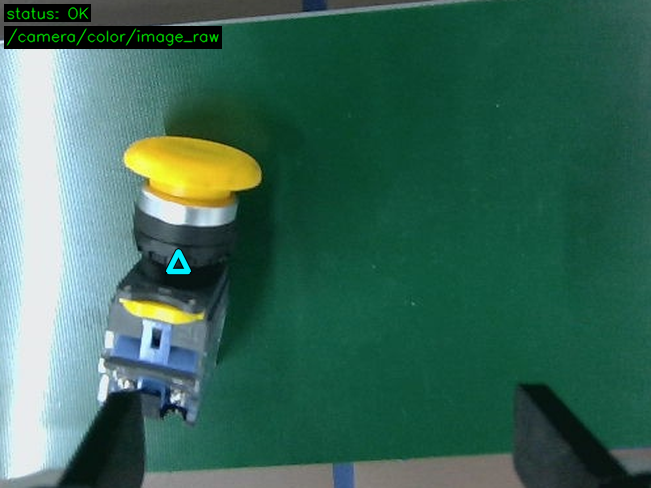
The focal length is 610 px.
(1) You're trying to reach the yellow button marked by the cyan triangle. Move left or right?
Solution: left
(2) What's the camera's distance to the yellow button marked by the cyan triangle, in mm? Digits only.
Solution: 170
